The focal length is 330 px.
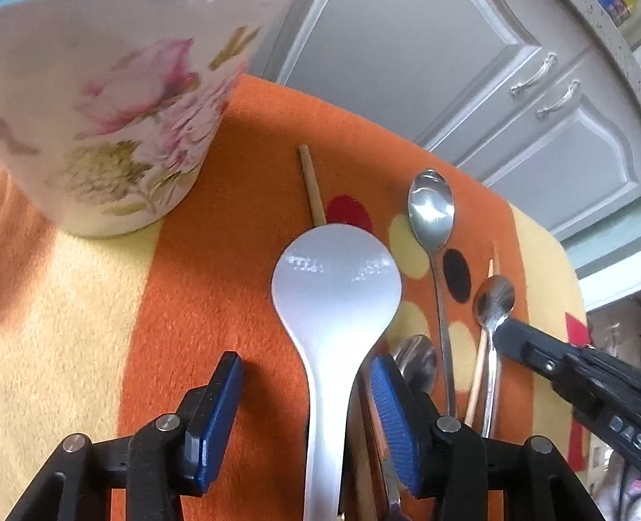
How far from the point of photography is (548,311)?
0.795 feet

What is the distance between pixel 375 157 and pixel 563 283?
250 millimetres

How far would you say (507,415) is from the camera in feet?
0.572

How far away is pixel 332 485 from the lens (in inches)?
4.06

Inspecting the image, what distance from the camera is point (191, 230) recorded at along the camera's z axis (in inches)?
5.40

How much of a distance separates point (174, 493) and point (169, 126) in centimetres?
9.1

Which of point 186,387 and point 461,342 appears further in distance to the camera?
point 461,342

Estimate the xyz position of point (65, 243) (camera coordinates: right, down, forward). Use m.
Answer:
(-0.109, -0.010, 0.109)

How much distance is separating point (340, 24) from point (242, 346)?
0.444 meters

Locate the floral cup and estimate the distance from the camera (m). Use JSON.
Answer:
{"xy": [98, 96], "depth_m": 0.051}

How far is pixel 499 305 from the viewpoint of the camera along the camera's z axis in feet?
0.566

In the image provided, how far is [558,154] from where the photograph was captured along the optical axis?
491 millimetres

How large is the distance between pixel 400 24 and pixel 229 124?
1.158 feet

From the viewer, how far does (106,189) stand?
3.38 inches

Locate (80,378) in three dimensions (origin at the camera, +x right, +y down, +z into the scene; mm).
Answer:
(-90, 43, 93)

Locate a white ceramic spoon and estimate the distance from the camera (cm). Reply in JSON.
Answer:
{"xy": [337, 282], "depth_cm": 13.6}

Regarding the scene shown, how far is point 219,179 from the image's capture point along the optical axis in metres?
0.153

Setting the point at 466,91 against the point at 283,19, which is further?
the point at 466,91
